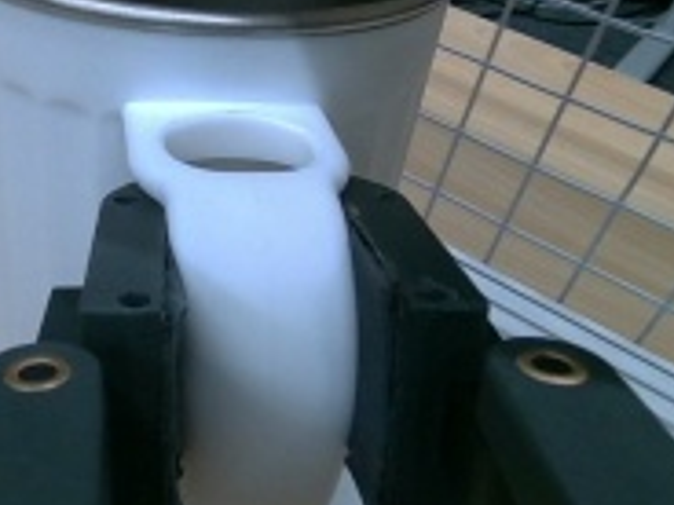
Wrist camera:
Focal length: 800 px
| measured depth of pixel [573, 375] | 7.3 cm |
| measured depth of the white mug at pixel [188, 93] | 9.4 cm |
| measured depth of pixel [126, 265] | 7.4 cm |
